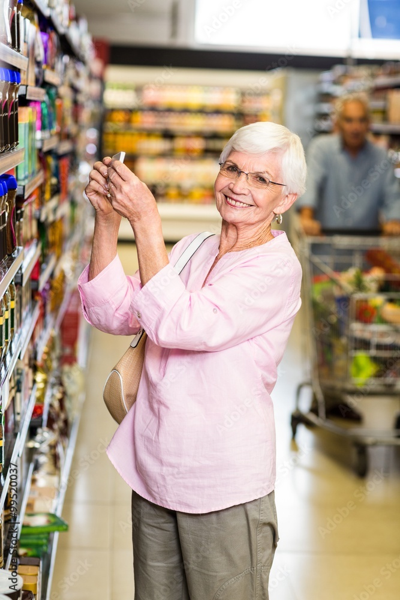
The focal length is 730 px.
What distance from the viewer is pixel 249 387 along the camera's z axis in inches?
68.7

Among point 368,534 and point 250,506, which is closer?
point 250,506

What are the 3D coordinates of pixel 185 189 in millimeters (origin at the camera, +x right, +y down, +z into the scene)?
(-234, -1730, 11414)

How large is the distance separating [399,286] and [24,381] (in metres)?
2.34

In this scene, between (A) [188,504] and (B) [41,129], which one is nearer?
(A) [188,504]

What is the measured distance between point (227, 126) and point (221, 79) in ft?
2.33

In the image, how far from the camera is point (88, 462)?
13.1 feet

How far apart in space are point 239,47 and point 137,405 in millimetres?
10150

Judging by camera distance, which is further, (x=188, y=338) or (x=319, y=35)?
(x=319, y=35)

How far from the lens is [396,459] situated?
424cm

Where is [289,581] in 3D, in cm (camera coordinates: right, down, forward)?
(36, 114, 296)

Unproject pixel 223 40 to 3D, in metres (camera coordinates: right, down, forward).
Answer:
(0.37, -3.95, 11.12)

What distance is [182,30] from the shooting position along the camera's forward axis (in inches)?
433

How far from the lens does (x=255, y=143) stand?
5.71 ft

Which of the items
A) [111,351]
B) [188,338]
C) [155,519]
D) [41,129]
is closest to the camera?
[188,338]

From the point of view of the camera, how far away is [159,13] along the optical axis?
35.7ft

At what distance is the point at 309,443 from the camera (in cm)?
443

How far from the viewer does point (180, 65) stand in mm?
11055

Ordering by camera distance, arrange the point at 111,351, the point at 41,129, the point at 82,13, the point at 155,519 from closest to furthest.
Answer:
the point at 155,519, the point at 41,129, the point at 111,351, the point at 82,13

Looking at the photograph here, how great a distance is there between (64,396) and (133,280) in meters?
1.94

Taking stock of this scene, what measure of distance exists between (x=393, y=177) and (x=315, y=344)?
5.30 feet

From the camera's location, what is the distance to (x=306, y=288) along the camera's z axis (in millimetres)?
4352

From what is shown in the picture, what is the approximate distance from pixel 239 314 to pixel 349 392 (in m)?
2.47
